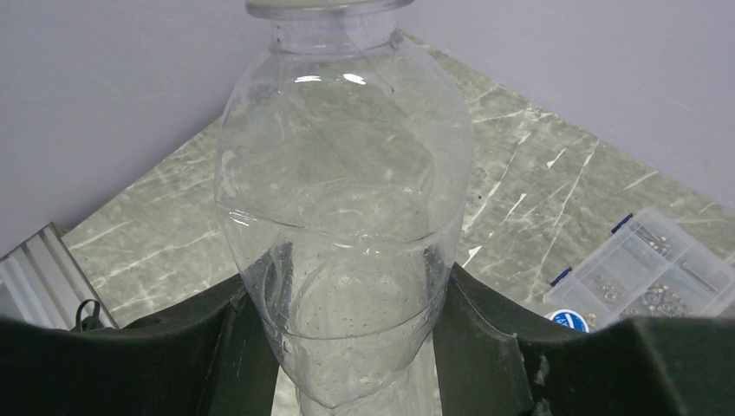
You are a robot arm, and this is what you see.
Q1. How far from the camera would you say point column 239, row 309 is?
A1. 8.8 cm

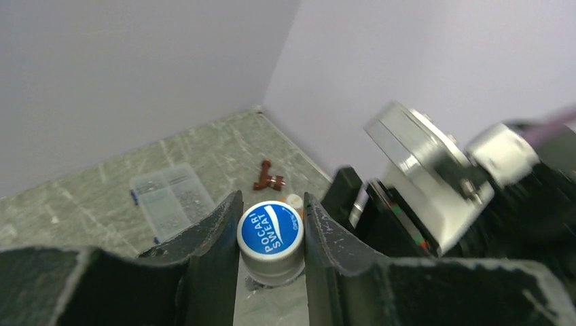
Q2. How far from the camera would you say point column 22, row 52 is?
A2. 41.2 cm

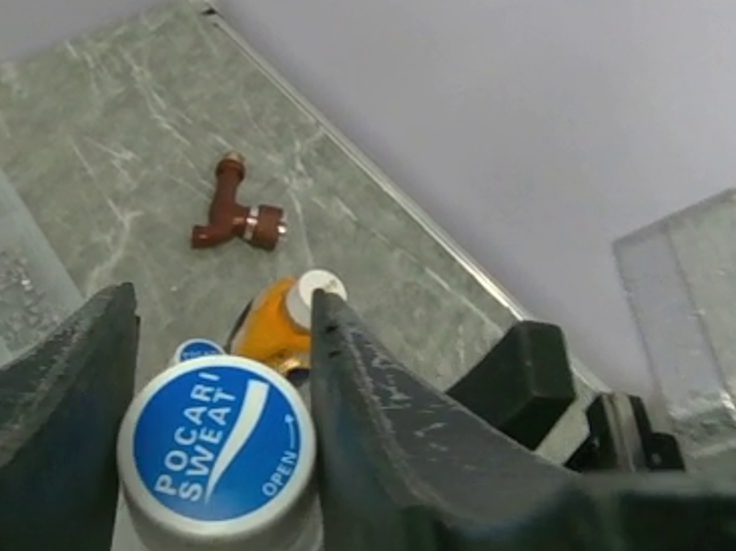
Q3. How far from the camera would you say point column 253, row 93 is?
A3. 87.7 cm

